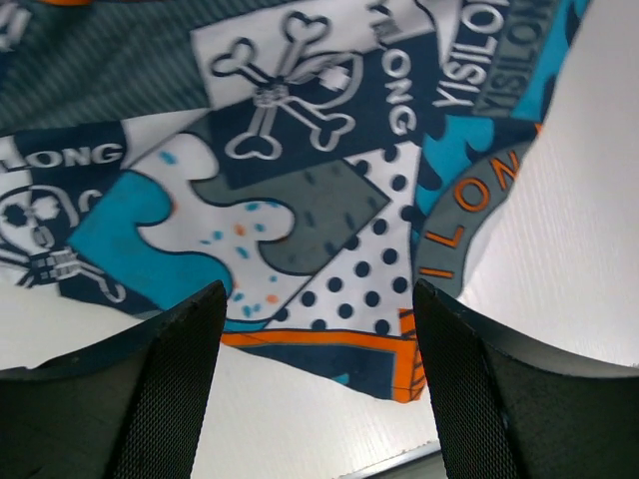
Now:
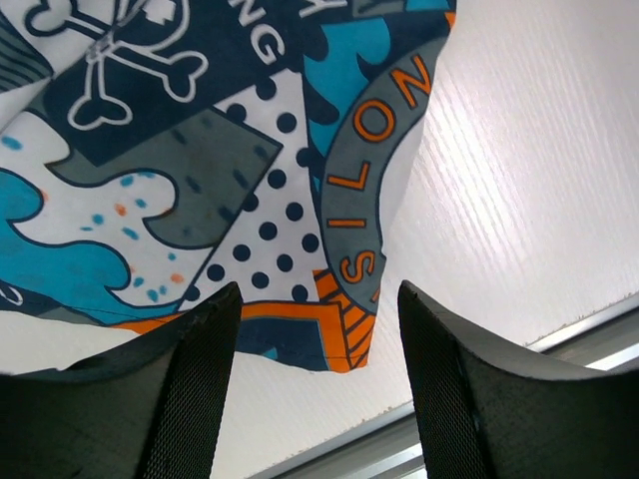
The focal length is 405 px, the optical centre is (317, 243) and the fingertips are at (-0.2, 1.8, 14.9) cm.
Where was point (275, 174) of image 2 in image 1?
[379, 222]
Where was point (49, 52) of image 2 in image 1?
[214, 88]
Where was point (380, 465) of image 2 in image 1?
out of view
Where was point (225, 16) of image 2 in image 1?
[377, 94]
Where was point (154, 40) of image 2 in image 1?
[320, 100]
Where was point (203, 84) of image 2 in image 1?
[344, 140]
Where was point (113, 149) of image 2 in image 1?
[251, 178]
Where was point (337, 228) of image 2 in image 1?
[427, 275]
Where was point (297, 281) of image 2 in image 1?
[381, 316]
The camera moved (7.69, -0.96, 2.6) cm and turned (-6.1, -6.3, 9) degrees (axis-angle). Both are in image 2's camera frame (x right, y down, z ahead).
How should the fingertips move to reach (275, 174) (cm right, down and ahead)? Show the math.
In image 1: (379, 222)
Lens distortion: small
With the camera's turn undone = (379, 222) rotated by (6.1, 6.3, -9) degrees = (419, 164)
Disparity in x = 419 − 275 = 144 px
Pixels from centre = 419 − 317 = 102 px
Depth = (focal length × move right − pixels from centre × move ahead) / disparity = (405 × 7.69 − 102 × 2.6) / 144 = (3114.45 − 265.2) / 144 = 2849.25 / 144 = 19.8 cm
Right of the camera = (x − centre x) × depth / focal length = (275 − 317) × 19.8 / 405 = -2.1 cm
Down from the camera = (y − centre y) × depth / focal length = (174 − 243) × 19.8 / 405 = -3.4 cm
Offset = (right, down, depth) − fingertips = (-2.1, -3.4, 19.8) − (-0.2, 1.8, 14.9) = (-1.9, -5.2, 4.9) cm
Is that point where the fingertips would close? no
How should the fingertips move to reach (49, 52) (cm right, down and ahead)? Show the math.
In image 1: (214, 88)
Lens distortion: small
With the camera's turn undone = (214, 88) rotated by (6.1, 6.3, -9) degrees = (230, 56)
Disparity in x = 230 − 49 = 181 px
Pixels from centre = 230 − 317 = -87 px
Depth = (focal length × move right − pixels from centre × move ahead) / disparity = (405 × 7.69 − (-87) × 2.6) / 181 = (3114.45 − (-226.2)) / 181 = 3340.65 / 181 = 18.5 cm
Right of the camera = (x − centre x) × depth / focal length = (49 − 317) × 18.5 / 405 = -12.2 cm
Down from the camera = (y − centre y) × depth / focal length = (52 − 243) × 18.5 / 405 = -8.7 cm
Offset = (right, down, depth) − fingertips = (-12.2, -8.7, 18.5) − (-0.2, 1.8, 14.9) = (-12.0, -10.5, 3.6) cm
Is that point where the fingertips would close? no
